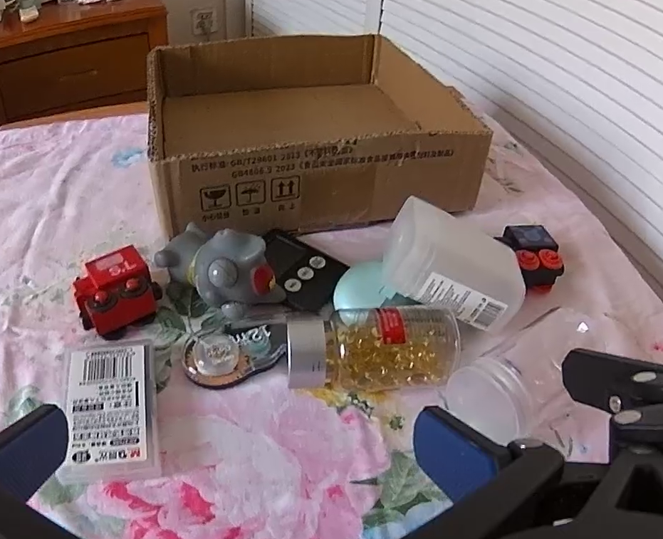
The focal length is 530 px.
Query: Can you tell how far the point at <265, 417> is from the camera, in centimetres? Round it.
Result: 28
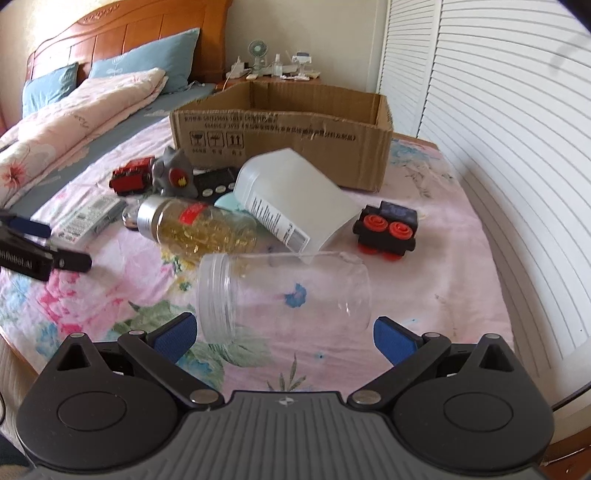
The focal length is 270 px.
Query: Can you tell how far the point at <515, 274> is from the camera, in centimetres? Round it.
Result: 32
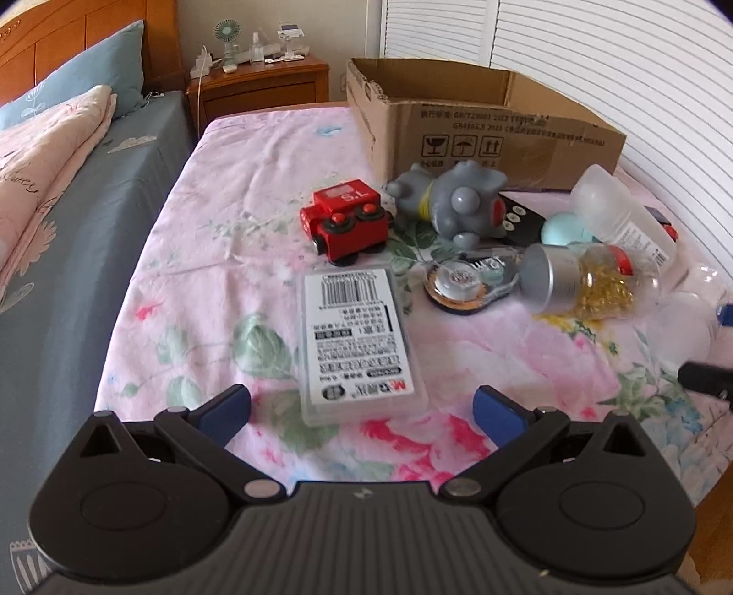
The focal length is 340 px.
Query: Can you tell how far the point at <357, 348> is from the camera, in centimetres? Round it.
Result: 16
